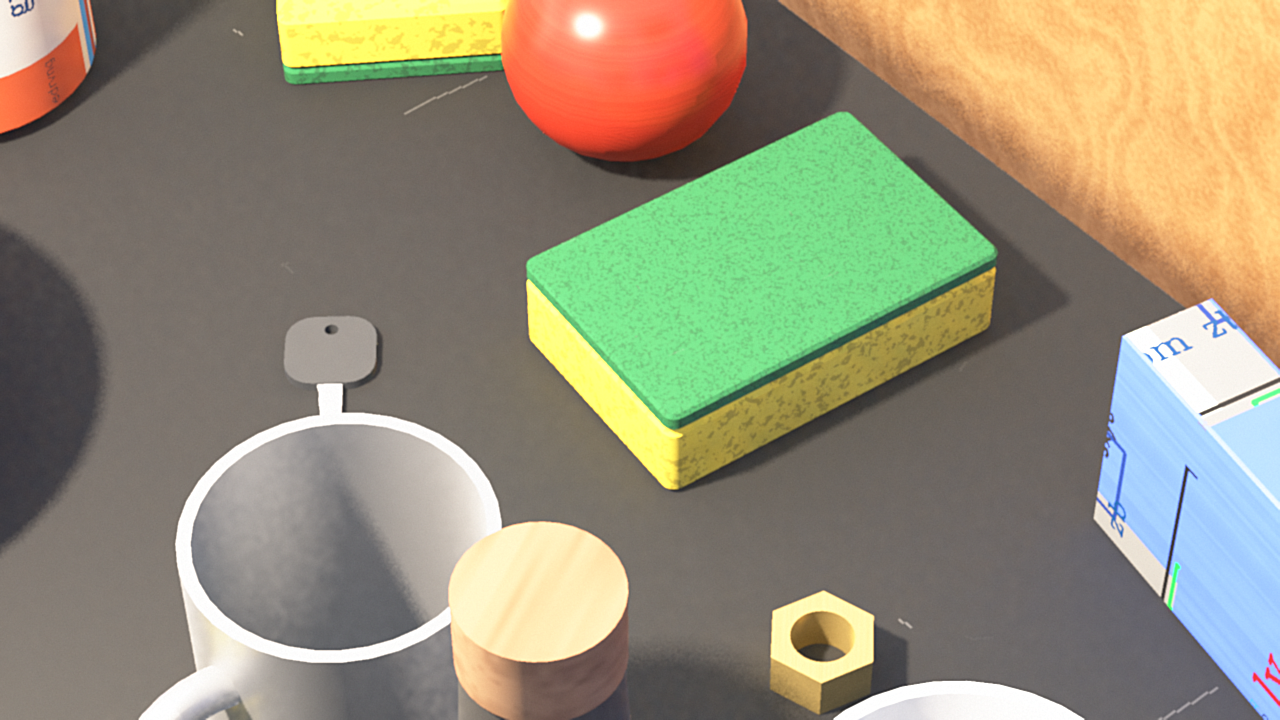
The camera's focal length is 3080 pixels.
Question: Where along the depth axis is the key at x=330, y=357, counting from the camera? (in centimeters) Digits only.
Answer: 86.6

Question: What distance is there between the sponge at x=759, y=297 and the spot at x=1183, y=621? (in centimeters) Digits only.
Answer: 14.4

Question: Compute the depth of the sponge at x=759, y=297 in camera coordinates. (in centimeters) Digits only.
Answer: 84.2

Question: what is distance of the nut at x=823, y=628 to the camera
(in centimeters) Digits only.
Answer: 79.4

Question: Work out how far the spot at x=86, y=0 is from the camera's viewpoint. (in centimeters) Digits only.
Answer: 93.7

